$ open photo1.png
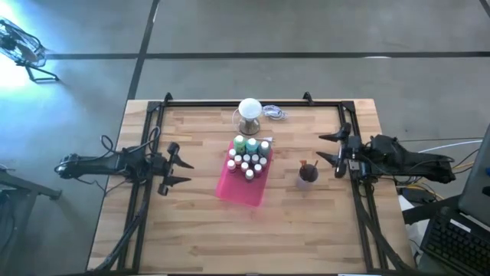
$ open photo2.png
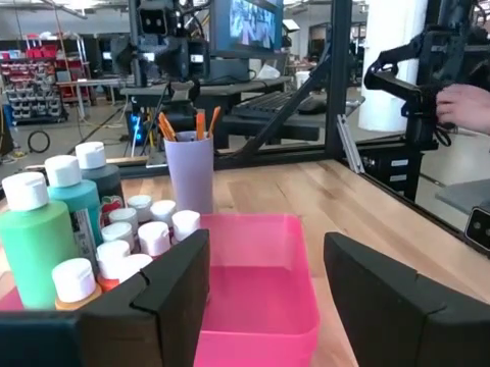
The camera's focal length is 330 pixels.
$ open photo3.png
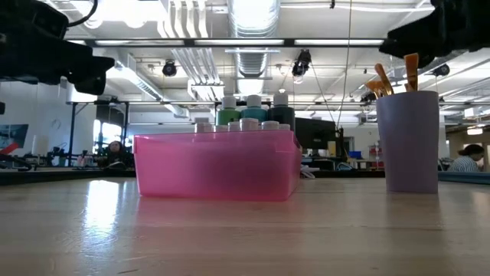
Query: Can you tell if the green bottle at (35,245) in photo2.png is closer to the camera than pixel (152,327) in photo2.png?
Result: no
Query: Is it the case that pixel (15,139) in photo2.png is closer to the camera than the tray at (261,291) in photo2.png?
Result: no
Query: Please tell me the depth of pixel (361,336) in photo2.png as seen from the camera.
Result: Depth: 82 mm.
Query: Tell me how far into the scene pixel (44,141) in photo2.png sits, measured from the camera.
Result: 3136 mm or so.
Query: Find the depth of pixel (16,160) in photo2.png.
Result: 2745 mm, roughly.
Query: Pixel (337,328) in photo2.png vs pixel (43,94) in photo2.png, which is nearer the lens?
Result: I'd say pixel (337,328) in photo2.png.
